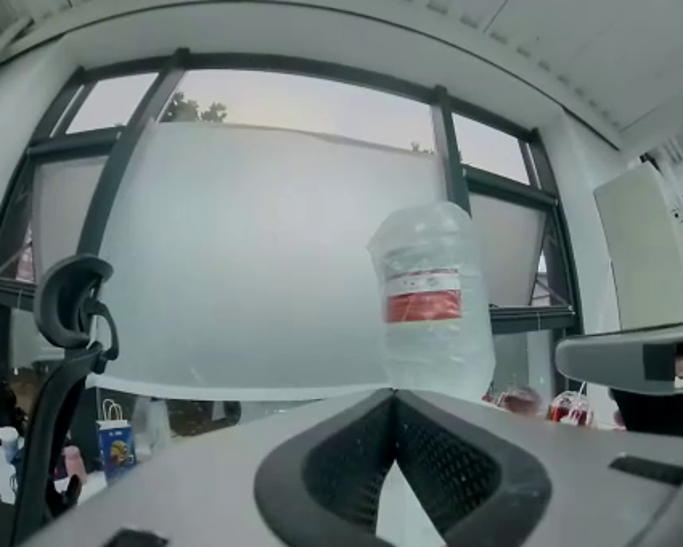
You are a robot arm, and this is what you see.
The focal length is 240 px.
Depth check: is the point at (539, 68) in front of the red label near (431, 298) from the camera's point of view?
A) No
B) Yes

A

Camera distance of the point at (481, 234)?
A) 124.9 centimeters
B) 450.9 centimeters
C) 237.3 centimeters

A

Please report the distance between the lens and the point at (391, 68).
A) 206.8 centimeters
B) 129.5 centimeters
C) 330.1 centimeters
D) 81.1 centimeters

B

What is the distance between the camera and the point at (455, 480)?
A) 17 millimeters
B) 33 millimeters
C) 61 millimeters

C

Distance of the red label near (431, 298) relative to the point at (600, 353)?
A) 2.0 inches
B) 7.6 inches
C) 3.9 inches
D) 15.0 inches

D

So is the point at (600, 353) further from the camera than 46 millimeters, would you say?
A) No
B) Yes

B

